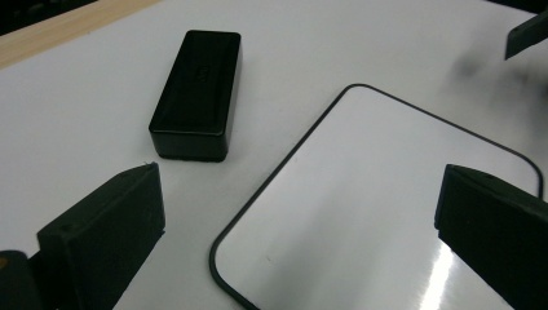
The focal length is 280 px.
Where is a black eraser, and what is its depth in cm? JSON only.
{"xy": [190, 123], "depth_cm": 18.3}
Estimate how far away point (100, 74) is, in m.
0.25
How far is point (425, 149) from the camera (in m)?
0.21
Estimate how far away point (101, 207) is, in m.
0.06
